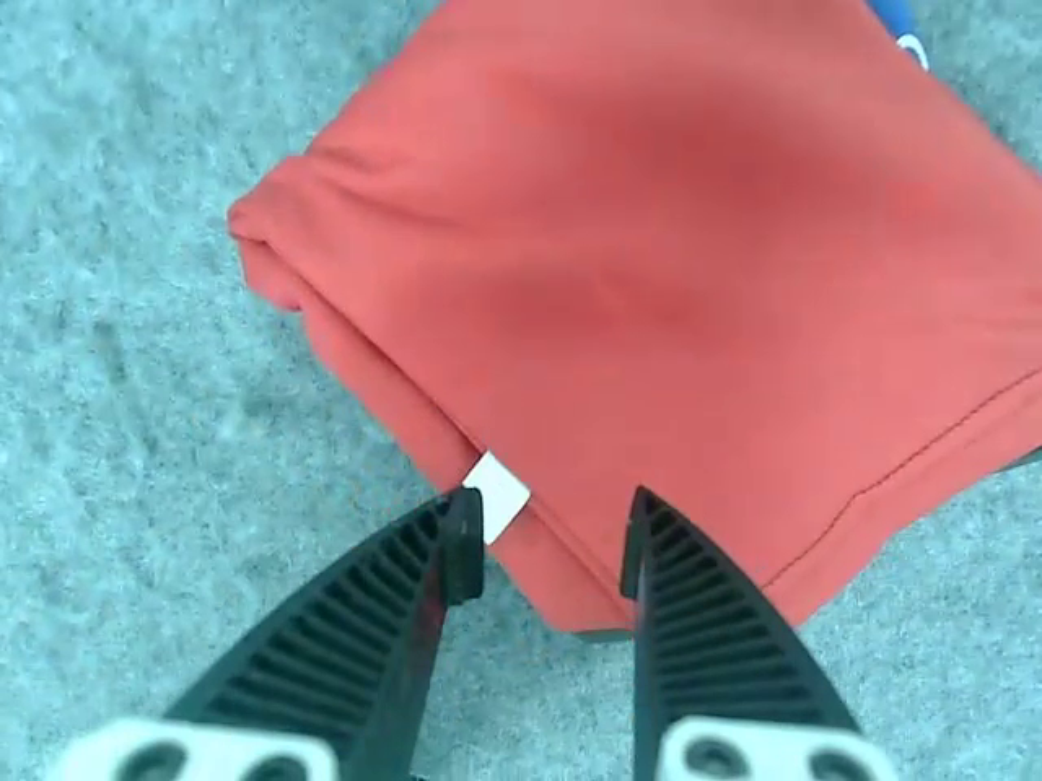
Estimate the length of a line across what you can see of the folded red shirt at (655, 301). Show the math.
Actual size ≈ 14.1 cm
Opposite edges: (442, 490), (920, 68)
Apparent size = √((920 − 442)² + (490 − 68)²) = 638 px
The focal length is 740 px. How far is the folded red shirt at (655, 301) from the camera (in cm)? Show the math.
Distance from the camera = focal length × actual size / apparent size = 740 × 14.1 / 638 = 16.4 cm
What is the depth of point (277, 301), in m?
0.147
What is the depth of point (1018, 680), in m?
0.254
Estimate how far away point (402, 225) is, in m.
0.144
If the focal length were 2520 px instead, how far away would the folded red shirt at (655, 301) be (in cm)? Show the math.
Distance from the camera = focal length × actual size / apparent size = 2520 × 14.1 / 638 = 55.7 cm
